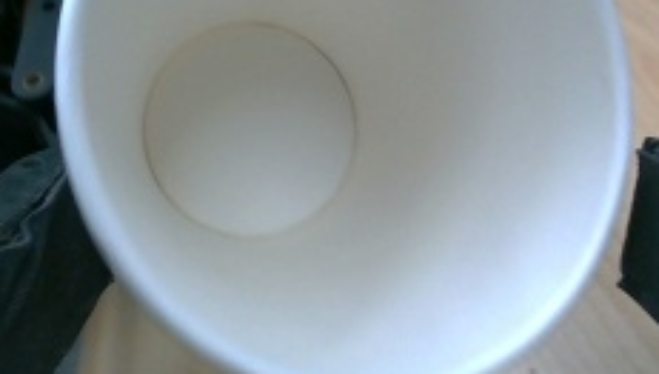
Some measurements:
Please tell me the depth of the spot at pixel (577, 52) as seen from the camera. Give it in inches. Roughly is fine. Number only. 4
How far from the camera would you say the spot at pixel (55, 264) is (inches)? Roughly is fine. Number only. 3
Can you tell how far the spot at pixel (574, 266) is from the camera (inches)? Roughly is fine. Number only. 4
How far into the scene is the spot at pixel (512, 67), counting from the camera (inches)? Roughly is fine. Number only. 4
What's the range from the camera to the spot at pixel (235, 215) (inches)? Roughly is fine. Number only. 6
